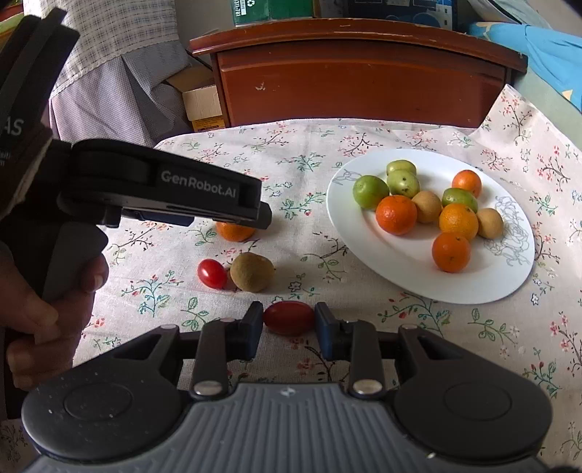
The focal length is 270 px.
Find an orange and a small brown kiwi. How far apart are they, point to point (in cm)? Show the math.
Orange: pixel (395, 211), depth ~ 19.2 cm
Small brown kiwi: pixel (251, 271), depth ~ 17.7 cm
Gap in the image plane ~ 11.3 cm
Depth gap = 19.2 - 17.7 = 1.5 cm
Total distance = sqrt(gap in the image plane**2 + depth gap**2) = sqrt(11.3**2 + 1.5**2) = 11.4 cm
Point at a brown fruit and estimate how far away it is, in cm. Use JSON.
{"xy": [490, 219], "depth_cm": 17.7}
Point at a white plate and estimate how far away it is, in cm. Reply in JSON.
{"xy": [500, 265], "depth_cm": 16.4}
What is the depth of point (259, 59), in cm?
31.6
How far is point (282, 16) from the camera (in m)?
0.256
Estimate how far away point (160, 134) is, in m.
0.527
